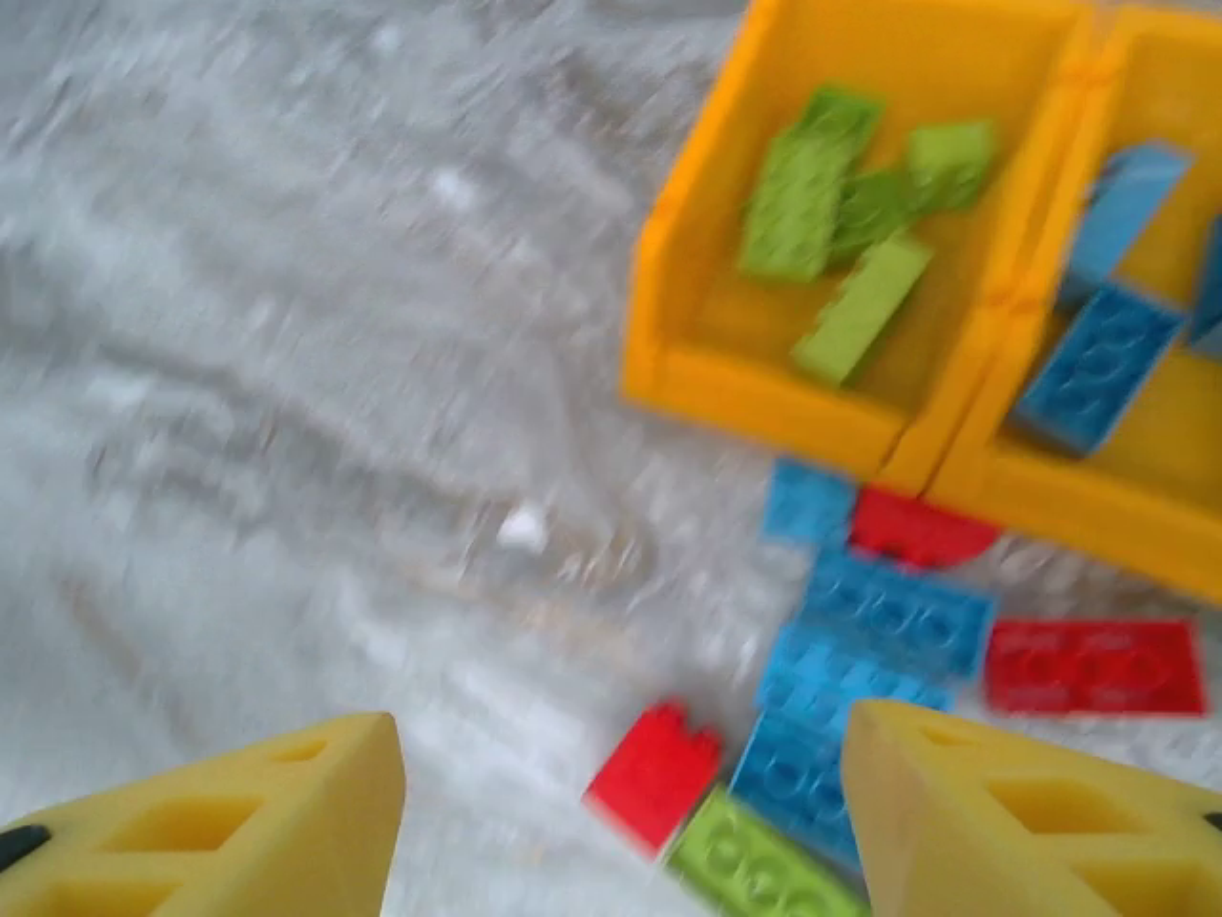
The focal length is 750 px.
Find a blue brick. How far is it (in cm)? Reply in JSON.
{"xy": [1121, 333], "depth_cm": 27.8}
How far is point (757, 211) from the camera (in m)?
0.302
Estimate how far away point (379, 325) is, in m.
0.358
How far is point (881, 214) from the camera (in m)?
0.305
